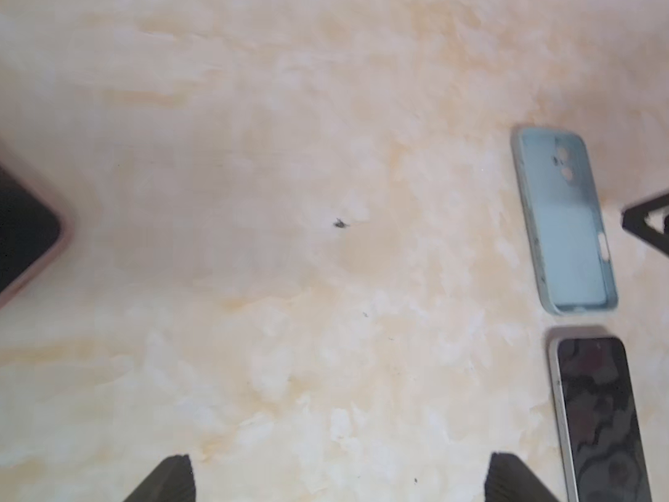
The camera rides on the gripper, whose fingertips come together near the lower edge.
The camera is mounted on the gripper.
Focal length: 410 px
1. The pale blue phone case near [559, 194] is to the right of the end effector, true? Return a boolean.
true
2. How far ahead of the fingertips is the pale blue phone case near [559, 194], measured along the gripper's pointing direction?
About 27.4 cm along the axis.
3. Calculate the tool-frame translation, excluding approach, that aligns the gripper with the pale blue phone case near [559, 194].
Go 19.2 cm to the right and 3.5 cm down.
